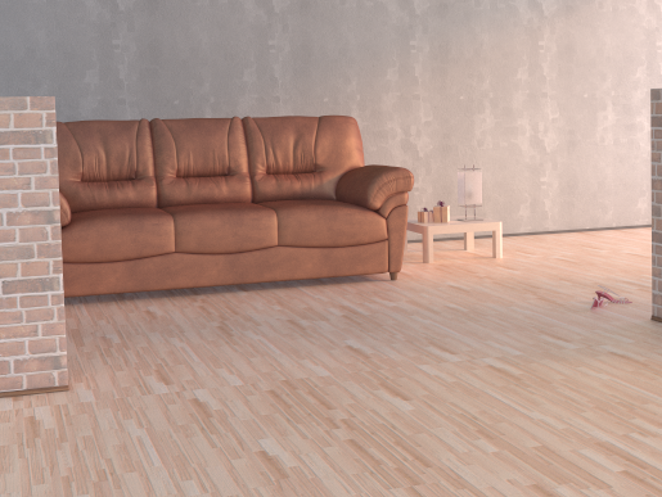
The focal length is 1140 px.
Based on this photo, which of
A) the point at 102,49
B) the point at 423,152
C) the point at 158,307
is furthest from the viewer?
the point at 423,152

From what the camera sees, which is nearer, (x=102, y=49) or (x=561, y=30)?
(x=102, y=49)

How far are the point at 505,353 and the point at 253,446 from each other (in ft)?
4.74

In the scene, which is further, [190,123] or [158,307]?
[190,123]

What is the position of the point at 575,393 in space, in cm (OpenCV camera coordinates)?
(84, 50, 387)

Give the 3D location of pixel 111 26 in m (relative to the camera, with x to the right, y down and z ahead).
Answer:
(-1.45, -1.48, 7.71)

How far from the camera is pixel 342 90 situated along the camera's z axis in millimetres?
8187

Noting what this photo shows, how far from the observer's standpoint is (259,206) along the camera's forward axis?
6.60m

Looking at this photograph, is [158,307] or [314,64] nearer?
[158,307]

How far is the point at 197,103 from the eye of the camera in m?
7.92

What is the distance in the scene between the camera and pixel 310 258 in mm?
6437

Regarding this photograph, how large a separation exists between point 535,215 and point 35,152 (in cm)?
528

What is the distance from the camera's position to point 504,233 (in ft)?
28.4

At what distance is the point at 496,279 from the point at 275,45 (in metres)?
2.57

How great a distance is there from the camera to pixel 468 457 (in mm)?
3224

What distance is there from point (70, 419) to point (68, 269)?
234 cm

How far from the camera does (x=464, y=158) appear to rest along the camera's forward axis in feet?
27.9

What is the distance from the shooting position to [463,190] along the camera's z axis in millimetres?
7521

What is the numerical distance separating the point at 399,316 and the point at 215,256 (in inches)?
51.1

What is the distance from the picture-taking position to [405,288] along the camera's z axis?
20.7ft

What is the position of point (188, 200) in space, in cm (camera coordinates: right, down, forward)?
(-83, -28, 680)

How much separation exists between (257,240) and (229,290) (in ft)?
1.13

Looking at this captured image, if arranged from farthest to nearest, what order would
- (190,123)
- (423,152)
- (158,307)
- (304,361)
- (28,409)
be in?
(423,152) → (190,123) → (158,307) → (304,361) → (28,409)
